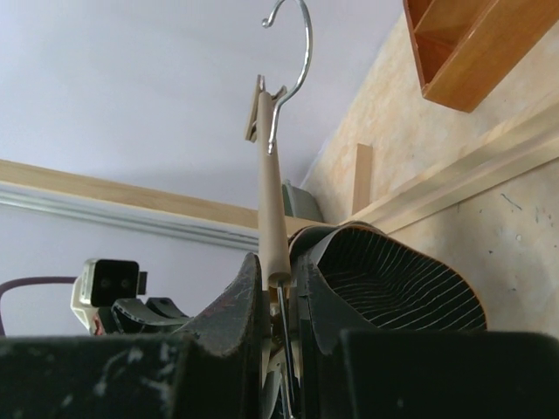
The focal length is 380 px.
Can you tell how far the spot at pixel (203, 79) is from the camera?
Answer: ~65.1 cm
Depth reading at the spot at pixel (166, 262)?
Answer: ~98.5 cm
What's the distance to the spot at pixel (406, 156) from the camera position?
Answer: ~42.0 cm
